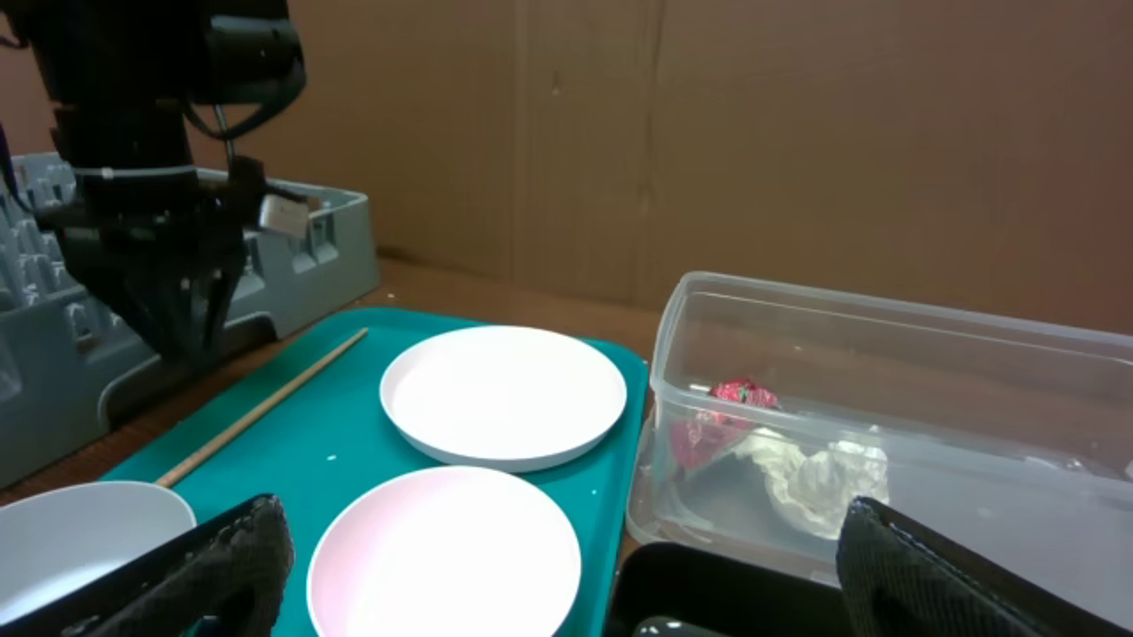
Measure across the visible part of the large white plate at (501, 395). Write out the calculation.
Actual size ≈ 18.5 cm
Opposite edges: (383, 381), (620, 413)
Size in the image = sqrt((620 - 383)^2 + (413 - 381)^2) = 239 px
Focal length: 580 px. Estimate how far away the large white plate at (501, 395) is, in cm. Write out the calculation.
Depth = focal length * actual size / size in the image = 580 * 18.5 / 239 = 44.9 cm
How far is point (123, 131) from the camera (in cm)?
29.2
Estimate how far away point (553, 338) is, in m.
0.495
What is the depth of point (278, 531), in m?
0.093
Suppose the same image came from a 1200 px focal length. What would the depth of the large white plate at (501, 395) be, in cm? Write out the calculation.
Depth = focal length * actual size / size in the image = 1200 * 18.5 / 239 = 92.9 cm
